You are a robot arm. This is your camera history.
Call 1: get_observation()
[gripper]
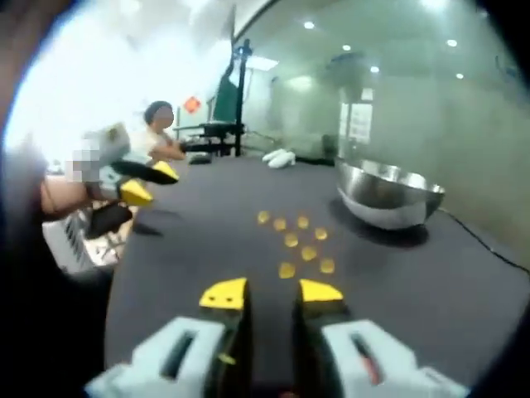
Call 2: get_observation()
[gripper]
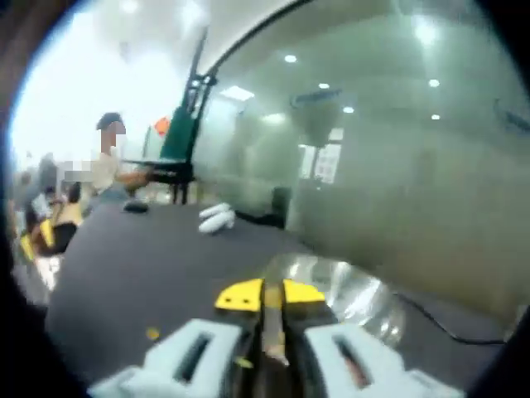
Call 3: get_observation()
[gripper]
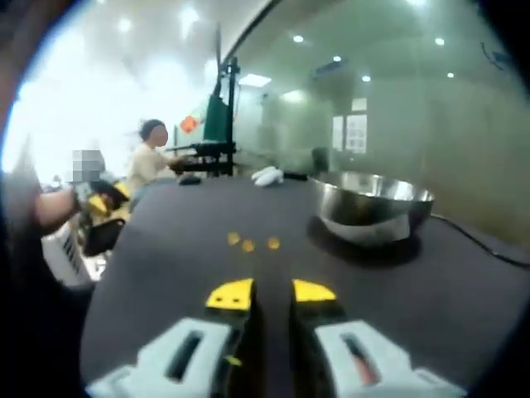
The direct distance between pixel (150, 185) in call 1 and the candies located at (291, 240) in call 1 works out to 38 cm.
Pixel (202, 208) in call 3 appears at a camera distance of 38 cm.
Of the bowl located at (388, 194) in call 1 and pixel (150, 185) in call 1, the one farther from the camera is pixel (150, 185) in call 1.
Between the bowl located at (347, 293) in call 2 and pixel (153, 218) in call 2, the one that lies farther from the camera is pixel (153, 218) in call 2.
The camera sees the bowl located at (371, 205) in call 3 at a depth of 15 cm.
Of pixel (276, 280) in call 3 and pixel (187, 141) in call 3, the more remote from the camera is pixel (187, 141) in call 3.
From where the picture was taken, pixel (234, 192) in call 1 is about 36 cm away.
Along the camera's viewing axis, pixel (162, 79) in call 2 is 240 cm out.
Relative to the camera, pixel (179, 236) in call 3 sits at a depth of 25 cm.
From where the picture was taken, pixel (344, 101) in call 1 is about 63 cm away.
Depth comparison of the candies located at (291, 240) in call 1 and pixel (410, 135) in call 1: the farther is pixel (410, 135) in call 1.
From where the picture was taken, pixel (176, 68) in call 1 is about 253 cm away.
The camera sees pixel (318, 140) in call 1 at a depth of 84 cm.
